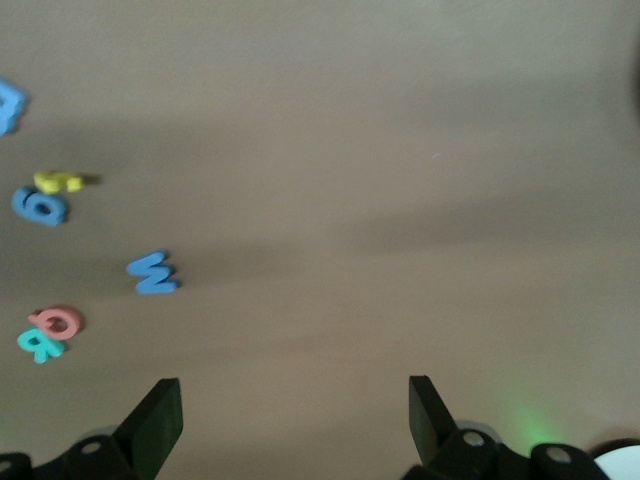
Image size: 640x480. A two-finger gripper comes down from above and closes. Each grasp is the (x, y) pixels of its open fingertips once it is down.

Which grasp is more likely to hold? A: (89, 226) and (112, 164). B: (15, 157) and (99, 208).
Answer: B

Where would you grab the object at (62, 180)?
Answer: [[56, 159], [63, 199]]

